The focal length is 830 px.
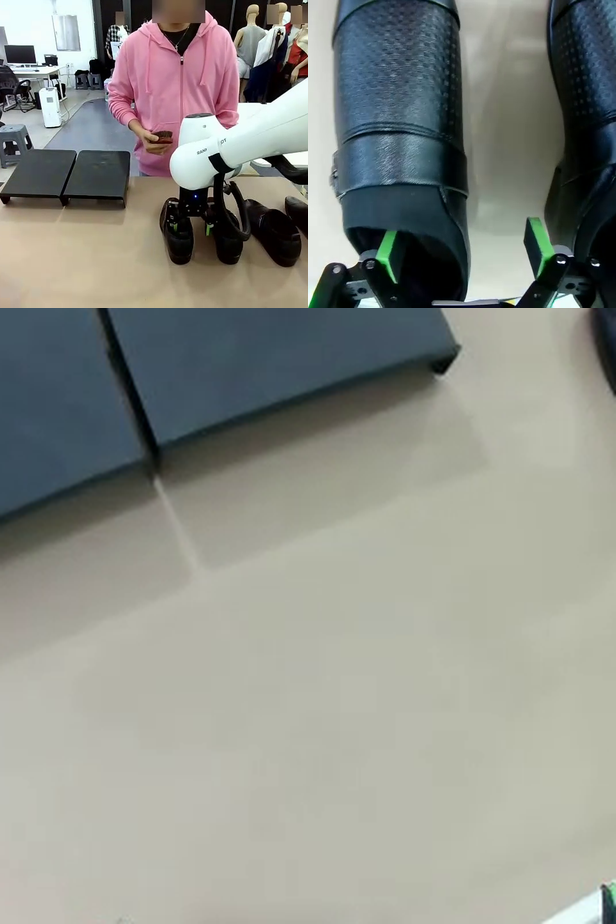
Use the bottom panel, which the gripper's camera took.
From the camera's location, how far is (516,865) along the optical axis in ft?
1.599

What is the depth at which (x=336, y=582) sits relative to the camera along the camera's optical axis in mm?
549

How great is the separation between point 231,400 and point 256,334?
0.166ft

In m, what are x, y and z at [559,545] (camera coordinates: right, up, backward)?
(0.174, 0.050, -0.562)

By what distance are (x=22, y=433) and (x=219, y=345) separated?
0.451ft

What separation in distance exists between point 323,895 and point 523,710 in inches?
6.80

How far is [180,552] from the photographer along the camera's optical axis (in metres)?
0.554

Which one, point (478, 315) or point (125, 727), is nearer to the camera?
point (125, 727)

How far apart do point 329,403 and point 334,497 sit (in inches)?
3.09

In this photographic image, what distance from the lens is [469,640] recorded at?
53.7 centimetres

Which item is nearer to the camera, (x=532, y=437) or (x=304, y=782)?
(x=304, y=782)

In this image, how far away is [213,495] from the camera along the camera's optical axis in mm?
569

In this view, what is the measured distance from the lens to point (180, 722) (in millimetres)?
515

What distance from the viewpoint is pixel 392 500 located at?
57.1cm

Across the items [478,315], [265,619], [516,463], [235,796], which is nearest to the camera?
[235,796]

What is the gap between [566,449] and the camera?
1.936 ft

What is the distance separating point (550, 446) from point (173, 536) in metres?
0.278

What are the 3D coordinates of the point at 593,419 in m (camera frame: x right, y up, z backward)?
(0.215, 0.153, -0.600)

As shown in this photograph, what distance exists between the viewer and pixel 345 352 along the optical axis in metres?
0.533

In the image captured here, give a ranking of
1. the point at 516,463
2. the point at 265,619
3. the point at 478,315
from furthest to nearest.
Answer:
the point at 478,315
the point at 516,463
the point at 265,619

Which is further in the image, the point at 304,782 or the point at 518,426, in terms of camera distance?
the point at 518,426

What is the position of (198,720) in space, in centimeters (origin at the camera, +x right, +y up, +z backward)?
(-6.8, -6.4, -51.5)

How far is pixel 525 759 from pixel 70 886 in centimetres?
29.5
